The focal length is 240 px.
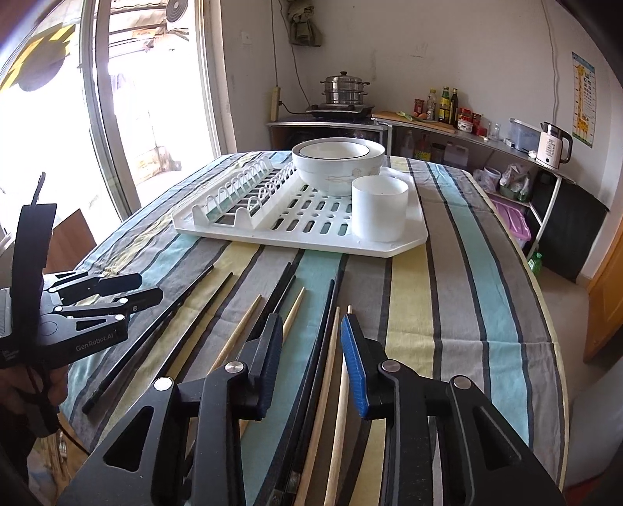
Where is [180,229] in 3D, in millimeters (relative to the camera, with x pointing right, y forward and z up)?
(-192, 318, 47)

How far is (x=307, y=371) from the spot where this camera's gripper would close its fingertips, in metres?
0.068

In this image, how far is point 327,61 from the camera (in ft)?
4.143

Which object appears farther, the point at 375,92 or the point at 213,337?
the point at 375,92

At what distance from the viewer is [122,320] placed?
0.125 metres

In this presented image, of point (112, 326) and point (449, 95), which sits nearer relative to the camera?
point (112, 326)

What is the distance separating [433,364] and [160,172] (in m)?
3.478

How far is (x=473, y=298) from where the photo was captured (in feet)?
0.700

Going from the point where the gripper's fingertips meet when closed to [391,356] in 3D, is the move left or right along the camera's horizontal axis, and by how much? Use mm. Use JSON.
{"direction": "right", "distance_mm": 66}

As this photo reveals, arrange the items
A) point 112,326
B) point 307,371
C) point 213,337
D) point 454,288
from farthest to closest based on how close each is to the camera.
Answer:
point 454,288 > point 213,337 > point 307,371 > point 112,326

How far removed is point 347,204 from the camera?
362 millimetres

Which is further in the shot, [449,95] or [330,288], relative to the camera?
[449,95]

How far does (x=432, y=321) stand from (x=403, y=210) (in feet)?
0.416

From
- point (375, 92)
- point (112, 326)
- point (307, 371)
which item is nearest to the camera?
point (112, 326)

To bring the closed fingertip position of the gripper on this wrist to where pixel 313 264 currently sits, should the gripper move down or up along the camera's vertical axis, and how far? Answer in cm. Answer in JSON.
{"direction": "up", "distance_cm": 3.3}

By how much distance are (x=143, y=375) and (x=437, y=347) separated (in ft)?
0.874

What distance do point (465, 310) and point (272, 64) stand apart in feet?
5.244

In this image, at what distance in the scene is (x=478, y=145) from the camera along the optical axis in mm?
1124

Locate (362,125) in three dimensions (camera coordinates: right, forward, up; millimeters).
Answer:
(268, 1063, 695)

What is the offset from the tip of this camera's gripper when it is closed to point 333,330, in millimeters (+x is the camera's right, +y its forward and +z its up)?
(19, 71, -23)

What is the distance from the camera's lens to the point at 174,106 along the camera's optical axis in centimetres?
175.1

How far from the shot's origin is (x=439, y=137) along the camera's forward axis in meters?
1.214

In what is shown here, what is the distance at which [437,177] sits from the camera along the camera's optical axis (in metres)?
0.461

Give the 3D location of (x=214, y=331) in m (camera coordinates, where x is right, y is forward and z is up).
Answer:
(-0.089, 0.205, -0.066)

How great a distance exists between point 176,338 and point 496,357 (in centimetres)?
30.3

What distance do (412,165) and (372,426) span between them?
22.14 inches

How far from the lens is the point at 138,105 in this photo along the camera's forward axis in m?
1.693
